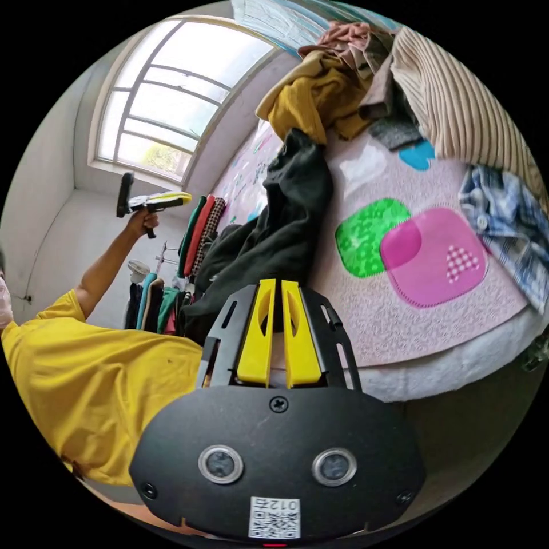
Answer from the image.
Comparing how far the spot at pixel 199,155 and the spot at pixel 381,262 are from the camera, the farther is the spot at pixel 199,155.
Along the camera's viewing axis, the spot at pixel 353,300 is 0.23 m out.
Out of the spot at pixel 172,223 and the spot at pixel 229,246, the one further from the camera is the spot at pixel 172,223.
